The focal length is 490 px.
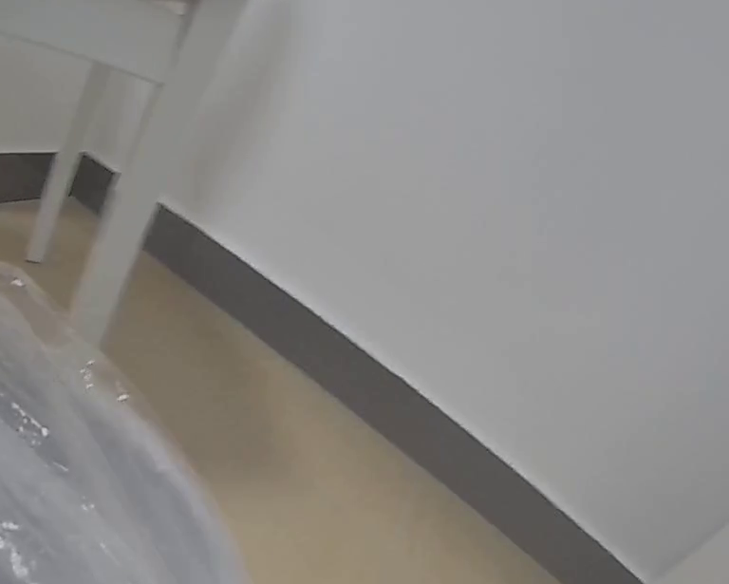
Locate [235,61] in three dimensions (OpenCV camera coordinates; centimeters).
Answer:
(-17.6, -35.9, 71.5)

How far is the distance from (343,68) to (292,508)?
581 millimetres

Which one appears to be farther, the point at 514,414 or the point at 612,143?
the point at 514,414

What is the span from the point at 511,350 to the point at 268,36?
0.563 metres

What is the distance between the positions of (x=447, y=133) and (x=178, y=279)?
0.486 metres

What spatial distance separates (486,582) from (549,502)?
163mm

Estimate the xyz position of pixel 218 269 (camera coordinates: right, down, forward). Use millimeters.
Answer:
(-234, -41, 786)

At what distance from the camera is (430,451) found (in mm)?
756

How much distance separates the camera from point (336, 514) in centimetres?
56.4

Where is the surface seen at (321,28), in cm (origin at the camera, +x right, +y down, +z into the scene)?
(-4.1, -37.5, 67.7)

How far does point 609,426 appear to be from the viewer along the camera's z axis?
0.688 meters

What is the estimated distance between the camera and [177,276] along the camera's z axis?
31.71 inches

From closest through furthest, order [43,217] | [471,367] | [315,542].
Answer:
[315,542]
[43,217]
[471,367]

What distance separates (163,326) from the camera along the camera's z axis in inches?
26.33

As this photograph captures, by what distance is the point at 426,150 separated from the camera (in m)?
0.682

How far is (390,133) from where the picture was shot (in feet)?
2.256

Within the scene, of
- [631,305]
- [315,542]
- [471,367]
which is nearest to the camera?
[315,542]

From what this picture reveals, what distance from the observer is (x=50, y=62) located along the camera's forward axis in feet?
2.032

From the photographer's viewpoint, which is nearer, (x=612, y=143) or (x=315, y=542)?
(x=315, y=542)

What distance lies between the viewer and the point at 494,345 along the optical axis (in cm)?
71.0

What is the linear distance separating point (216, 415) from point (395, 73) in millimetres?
511

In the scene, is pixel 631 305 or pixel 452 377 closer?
pixel 631 305

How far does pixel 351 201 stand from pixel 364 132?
9.8cm
